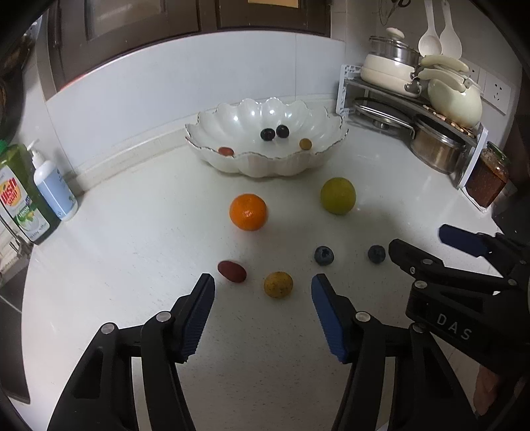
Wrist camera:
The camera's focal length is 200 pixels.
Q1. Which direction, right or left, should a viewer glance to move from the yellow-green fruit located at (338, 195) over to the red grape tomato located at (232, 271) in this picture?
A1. left

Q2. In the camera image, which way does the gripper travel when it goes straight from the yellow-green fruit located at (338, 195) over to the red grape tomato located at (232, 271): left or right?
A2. left

